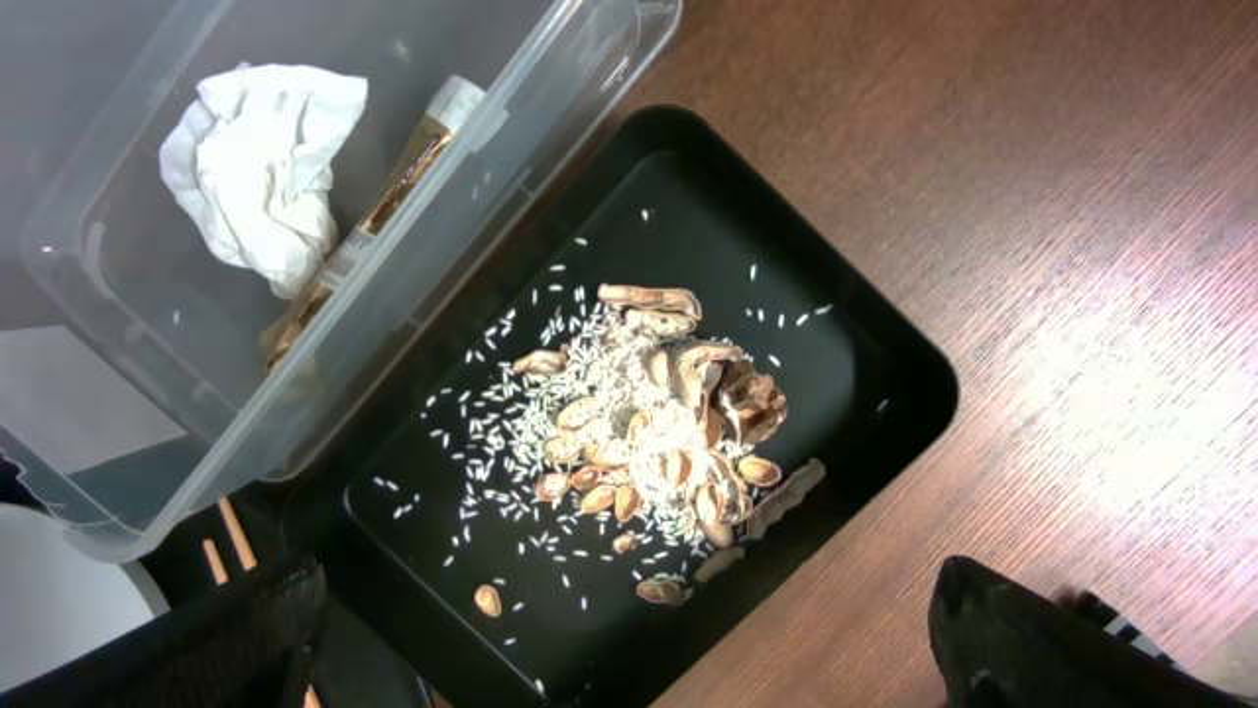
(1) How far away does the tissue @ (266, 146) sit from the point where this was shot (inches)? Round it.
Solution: 11 inches
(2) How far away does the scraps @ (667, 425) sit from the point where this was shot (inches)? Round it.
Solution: 12 inches
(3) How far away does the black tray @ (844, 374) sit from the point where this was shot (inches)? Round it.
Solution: 12 inches
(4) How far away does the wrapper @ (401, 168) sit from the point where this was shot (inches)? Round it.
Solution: 12 inches
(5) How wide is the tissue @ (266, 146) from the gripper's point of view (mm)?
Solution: 79 millimeters
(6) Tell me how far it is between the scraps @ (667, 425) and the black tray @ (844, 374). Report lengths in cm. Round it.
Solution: 9 centimeters
